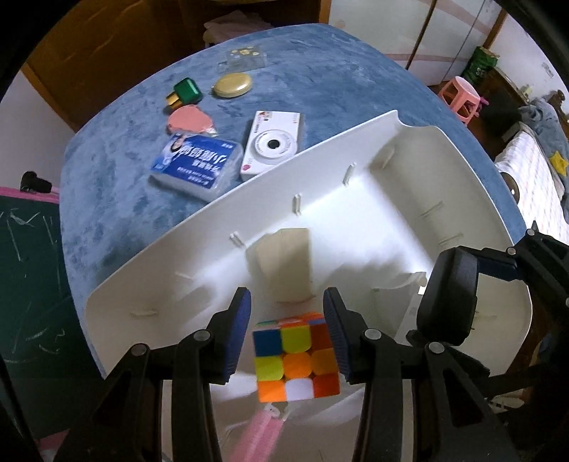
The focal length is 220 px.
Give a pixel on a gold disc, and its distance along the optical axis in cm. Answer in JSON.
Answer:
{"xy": [233, 84], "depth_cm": 23.7}

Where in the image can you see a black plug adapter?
[37,183]

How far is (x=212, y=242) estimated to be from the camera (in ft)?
0.51

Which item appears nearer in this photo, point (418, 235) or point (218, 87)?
point (418, 235)

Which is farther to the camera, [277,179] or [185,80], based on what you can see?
[185,80]

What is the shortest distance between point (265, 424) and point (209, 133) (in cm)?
30.0

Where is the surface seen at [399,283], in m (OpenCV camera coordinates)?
(0.109, 0.043, 0.184)

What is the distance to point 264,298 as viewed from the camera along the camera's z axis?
7.28 inches

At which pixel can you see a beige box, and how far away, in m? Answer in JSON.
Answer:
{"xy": [283, 263], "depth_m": 0.168}

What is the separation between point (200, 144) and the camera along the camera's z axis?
0.19 metres

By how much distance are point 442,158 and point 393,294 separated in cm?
12.8

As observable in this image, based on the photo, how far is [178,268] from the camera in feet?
0.50

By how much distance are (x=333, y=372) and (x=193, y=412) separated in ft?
0.34

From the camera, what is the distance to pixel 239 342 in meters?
0.09

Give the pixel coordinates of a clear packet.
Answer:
(245, 57)

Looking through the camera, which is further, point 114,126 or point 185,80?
point 114,126

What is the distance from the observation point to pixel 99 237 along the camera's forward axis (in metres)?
0.20

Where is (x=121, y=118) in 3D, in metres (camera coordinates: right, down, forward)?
(-0.275, -0.199, 0.248)

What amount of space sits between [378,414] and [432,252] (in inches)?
8.14

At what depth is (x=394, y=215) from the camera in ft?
0.67

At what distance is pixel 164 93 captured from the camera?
25.8cm

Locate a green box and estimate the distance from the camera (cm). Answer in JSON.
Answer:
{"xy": [185, 91], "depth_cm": 21.6}

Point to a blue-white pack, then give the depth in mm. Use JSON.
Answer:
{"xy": [197, 164], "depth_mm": 183}
